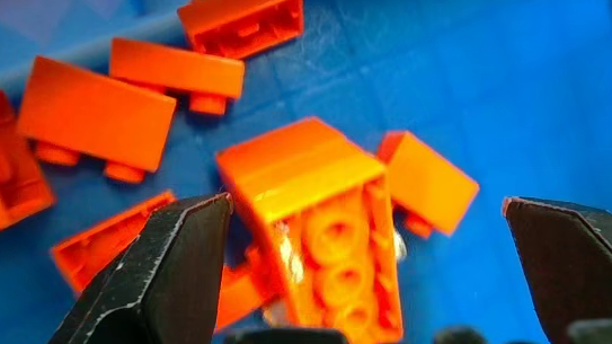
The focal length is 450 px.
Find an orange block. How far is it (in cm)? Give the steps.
Location: (77, 111)
Edge pixels: (84, 152), (107, 76)
Span in pixels = √((107 − 84)² + (152 − 76)²) = 79 px
True span ≈ 2.1 cm
Distance from the camera = focal length × true span ÷ span in pixels = 450 × 2.1 ÷ 79 = 12.0 cm
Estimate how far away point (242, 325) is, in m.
0.140
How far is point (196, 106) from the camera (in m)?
0.129
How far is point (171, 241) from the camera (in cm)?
7.2
